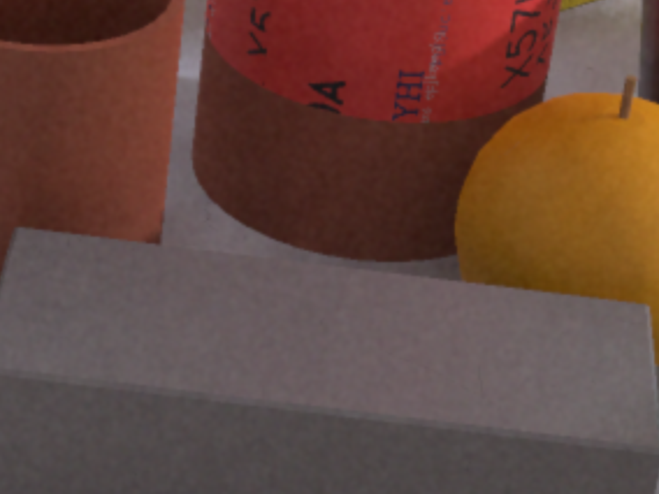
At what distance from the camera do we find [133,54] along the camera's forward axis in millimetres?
616

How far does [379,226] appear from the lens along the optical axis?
68.6 centimetres

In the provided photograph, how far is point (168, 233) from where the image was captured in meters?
0.692

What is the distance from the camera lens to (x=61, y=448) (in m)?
0.578

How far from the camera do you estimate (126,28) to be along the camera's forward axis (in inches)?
26.22
